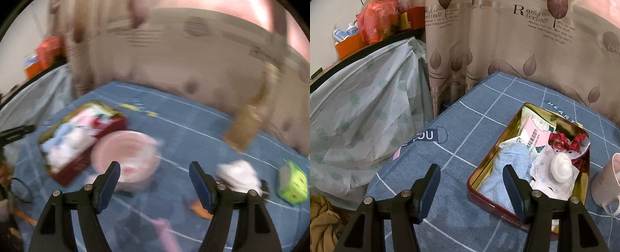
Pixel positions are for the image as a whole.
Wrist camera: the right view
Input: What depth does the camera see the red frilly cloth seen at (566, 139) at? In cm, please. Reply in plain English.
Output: Looking through the camera, the red frilly cloth seen at (566, 139) is about 20.7 cm away.
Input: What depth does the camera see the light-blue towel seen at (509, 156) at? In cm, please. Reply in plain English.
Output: Looking through the camera, the light-blue towel seen at (509, 156) is about 19.7 cm away.
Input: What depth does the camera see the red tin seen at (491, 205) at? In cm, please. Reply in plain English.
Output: Looking through the camera, the red tin seen at (491, 205) is about 14.2 cm away.
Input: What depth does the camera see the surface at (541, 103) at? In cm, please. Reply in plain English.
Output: Looking through the camera, the surface at (541, 103) is about 36.8 cm away.
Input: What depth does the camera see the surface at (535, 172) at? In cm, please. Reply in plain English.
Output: Looking through the camera, the surface at (535, 172) is about 18.3 cm away.
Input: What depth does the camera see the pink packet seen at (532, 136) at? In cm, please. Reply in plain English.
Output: Looking through the camera, the pink packet seen at (532, 136) is about 22.4 cm away.
